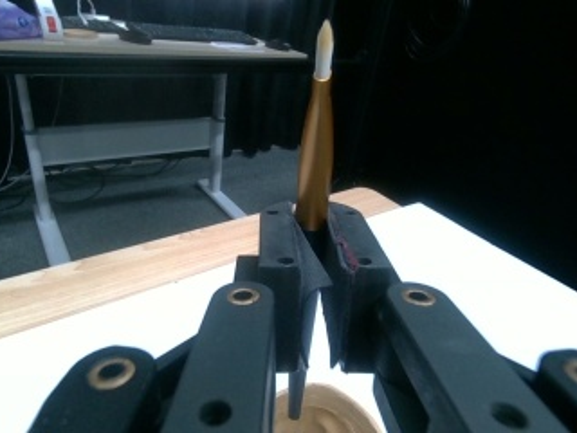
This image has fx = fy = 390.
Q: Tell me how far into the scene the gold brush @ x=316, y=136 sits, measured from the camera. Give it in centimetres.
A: 9.7 cm
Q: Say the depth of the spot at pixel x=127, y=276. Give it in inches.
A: 15.6 in
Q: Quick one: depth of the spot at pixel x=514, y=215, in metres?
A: 1.190 m
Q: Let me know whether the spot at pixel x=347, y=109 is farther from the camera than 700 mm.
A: yes
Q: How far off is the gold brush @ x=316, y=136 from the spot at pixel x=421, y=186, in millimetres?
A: 1456 mm
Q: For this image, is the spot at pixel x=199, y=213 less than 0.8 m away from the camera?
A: no
